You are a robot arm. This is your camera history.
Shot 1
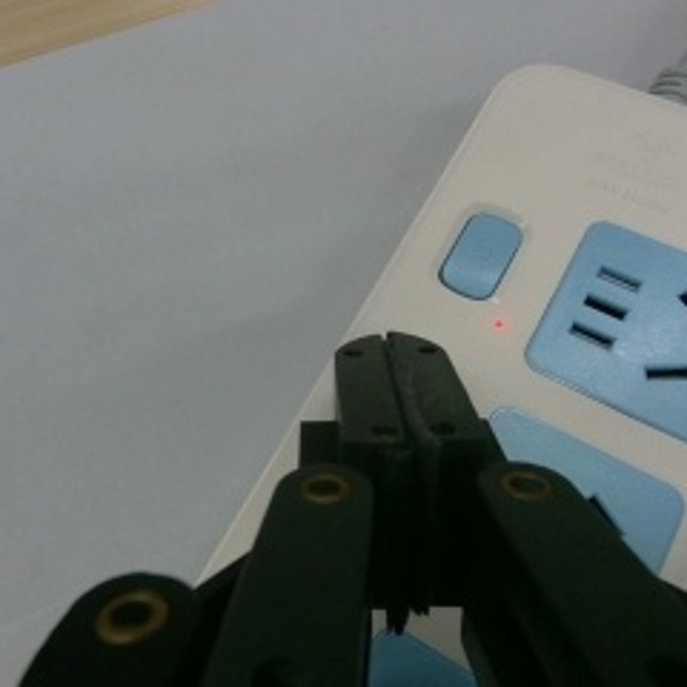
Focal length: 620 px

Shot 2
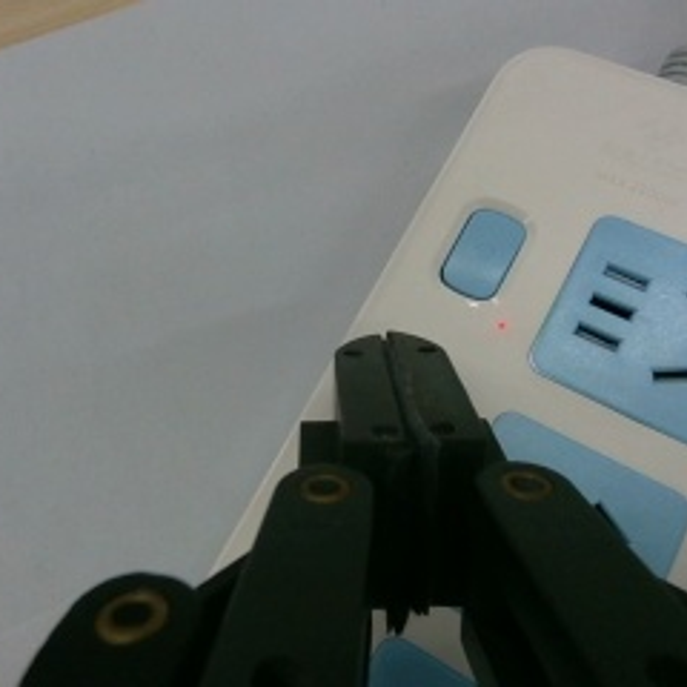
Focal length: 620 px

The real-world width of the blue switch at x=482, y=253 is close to 12 mm.
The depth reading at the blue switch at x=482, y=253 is 117 mm.
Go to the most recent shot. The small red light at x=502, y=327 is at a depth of 112 mm.
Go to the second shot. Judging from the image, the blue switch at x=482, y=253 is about 18 mm long.
